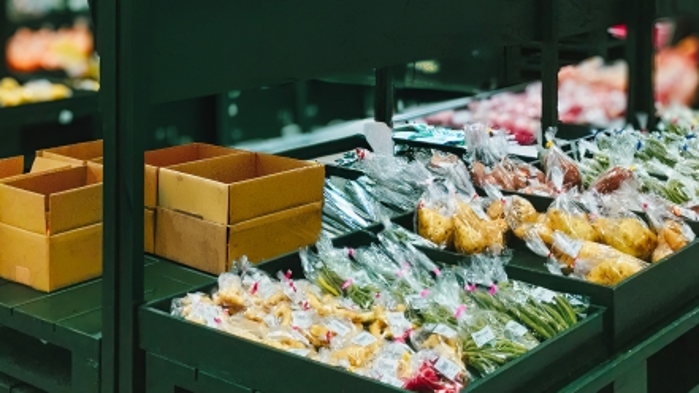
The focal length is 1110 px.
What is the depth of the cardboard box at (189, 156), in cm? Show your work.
Edges: (146, 207), (237, 149)
Physical size ≈ 30.2 cm
Size in pixels = √((237 − 146)² + (207 − 149)²) = 108 px
Depth = focal length × physical size ÷ size in pixels = 1110 × 30.2 ÷ 108 = 310.4 cm
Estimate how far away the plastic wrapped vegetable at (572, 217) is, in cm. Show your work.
Edges: (559, 195), (597, 241)
Physical size ≈ 15.5 cm
Size in pixels = √((597 − 559)² + (241 − 195)²) = 60 px
Depth = focal length × physical size ÷ size in pixels = 1110 × 15.5 ÷ 60 = 286.8 cm
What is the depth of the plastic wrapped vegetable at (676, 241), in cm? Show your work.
Edges: (665, 219), (665, 257)
Physical size ≈ 9.5 cm
Size in pixels = 257 − 219 = 38 px
Depth = focal length × physical size ÷ size in pixels = 1110 × 9.5 ÷ 38 = 277.5 cm
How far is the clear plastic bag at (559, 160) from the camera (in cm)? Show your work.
Edges: (547, 129), (578, 187)
Physical size ≈ 19.2 cm
Size in pixels = √((578 − 547)² + (187 − 129)²) = 66 px
Depth = focal length × physical size ÷ size in pixels = 1110 × 19.2 ÷ 66 = 322.9 cm
